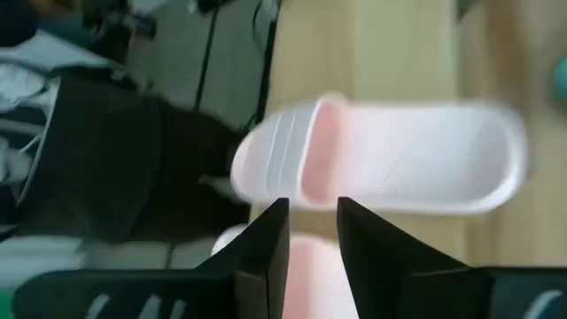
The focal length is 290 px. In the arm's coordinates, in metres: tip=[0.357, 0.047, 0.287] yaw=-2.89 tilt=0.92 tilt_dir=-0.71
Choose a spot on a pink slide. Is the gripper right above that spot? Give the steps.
Pink slide: pixel (414, 156)
Spot straight below the gripper: (414, 236)
Gap right in the picture ≈ 0.008 m
Gap up in the picture ≈ 0.064 m
Picture right, in the arm's axes = (cos(yaw), sin(yaw)) = (cos(-2.89), sin(-2.89)) = (-0.969, -0.249)
Picture up, in the arm's axes = (-sin(yaw), cos(yaw)) = (0.249, -0.969)
Move = gap right × picture right + gap up × picture up = 0.008 × (-0.969, -0.249) + 0.064 × (0.249, -0.969) = (0.008, -0.064) m
Goal = tip + move = (0.357, 0.047) + (0.008, -0.064) = (0.365, -0.017) m
Length of the move = √(0.008² + (-0.064)²) = 0.064 m
Lined up (within 0.02 m)? 0.064 ≥ 0.02, so no
